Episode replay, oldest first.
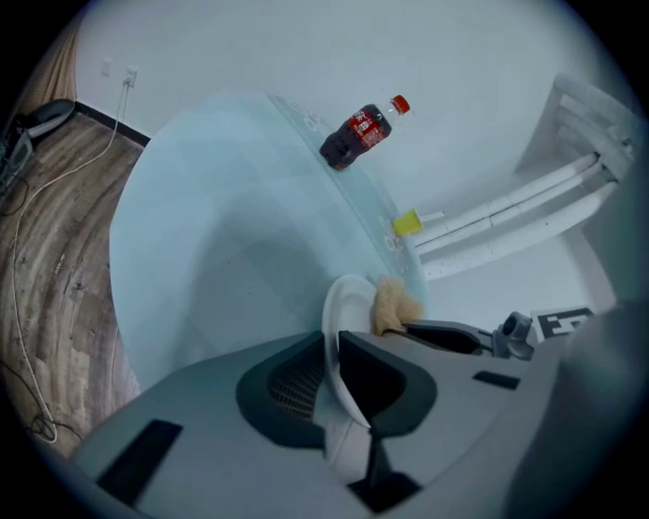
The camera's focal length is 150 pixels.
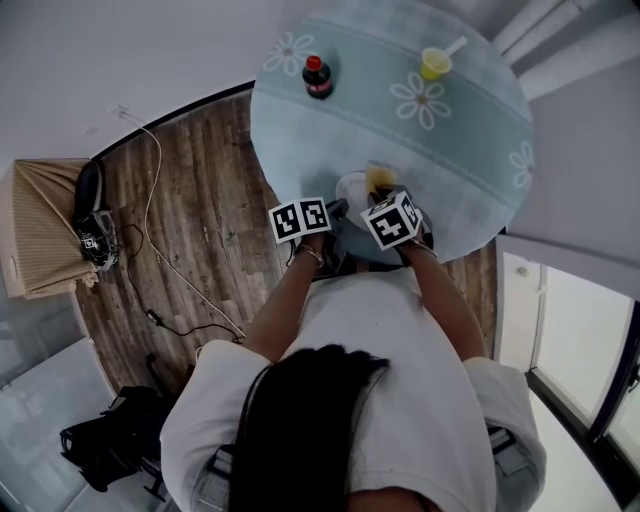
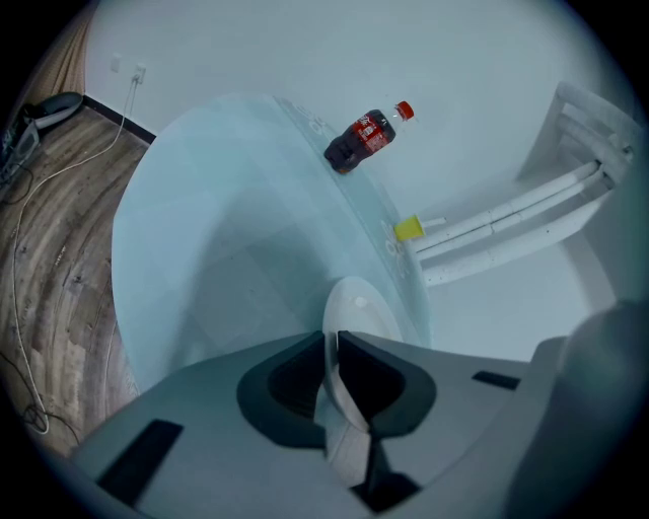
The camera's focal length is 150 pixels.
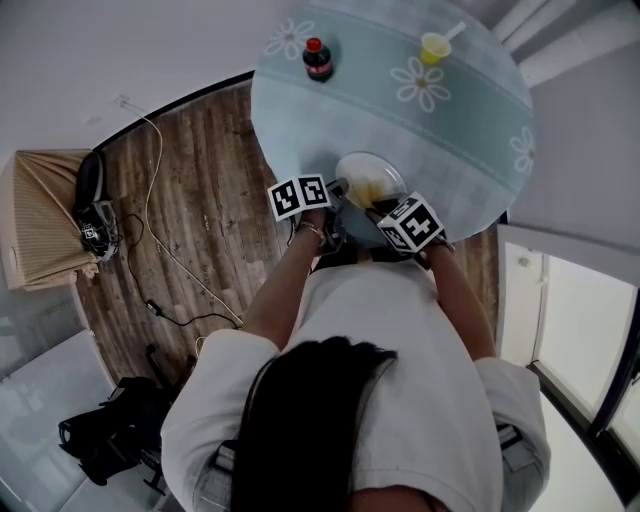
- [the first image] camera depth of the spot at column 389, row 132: 0.194 m.
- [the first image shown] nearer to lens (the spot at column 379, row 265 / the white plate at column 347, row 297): The white plate at column 347, row 297.
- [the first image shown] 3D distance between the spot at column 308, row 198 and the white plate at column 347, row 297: 0.112 m.
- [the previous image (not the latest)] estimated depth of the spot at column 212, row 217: 0.077 m.
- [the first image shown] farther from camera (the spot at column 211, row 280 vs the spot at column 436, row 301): The spot at column 436, row 301.
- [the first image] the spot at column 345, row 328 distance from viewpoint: 0.130 m.
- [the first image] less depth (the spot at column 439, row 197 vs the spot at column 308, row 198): The spot at column 308, row 198.
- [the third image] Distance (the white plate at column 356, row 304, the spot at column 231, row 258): 0.115 m.
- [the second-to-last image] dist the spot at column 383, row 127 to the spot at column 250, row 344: 0.295 m.
